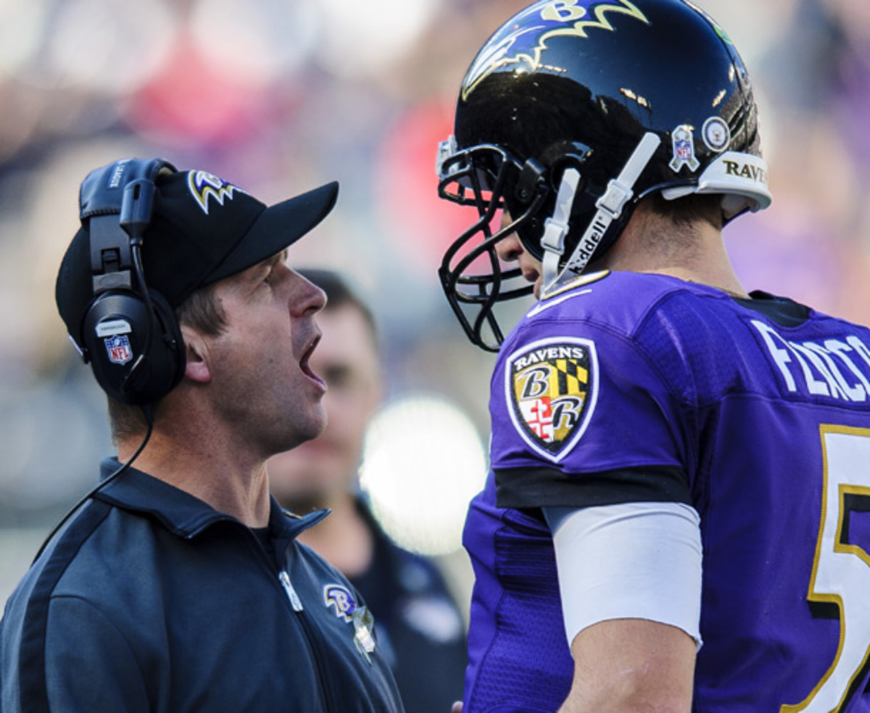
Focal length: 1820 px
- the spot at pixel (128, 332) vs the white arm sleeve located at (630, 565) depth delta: 0.35 metres
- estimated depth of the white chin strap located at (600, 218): 1.65 metres
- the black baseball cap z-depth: 1.85 metres
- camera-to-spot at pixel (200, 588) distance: 1.73 metres
